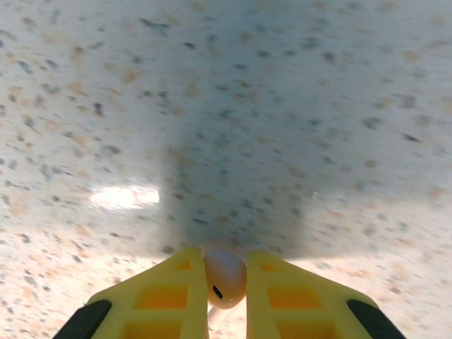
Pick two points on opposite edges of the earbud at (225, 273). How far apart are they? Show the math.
Real size: about 1.7 cm
Edges: (223, 250), (228, 308)
Size in the image = sqrt((228 - 223)^2 + (308 - 250)^2) = 58 px
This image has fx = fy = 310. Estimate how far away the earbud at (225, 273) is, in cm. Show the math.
Depth = focal length * real size / size in the image = 310 * 1.7 / 58 = 9.1 cm
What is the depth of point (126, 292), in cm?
6.7
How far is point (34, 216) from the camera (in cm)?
9.4
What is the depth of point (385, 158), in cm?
8.3
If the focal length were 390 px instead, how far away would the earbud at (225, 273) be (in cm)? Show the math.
Depth = focal length * real size / size in the image = 390 * 1.7 / 58 = 11.4 cm
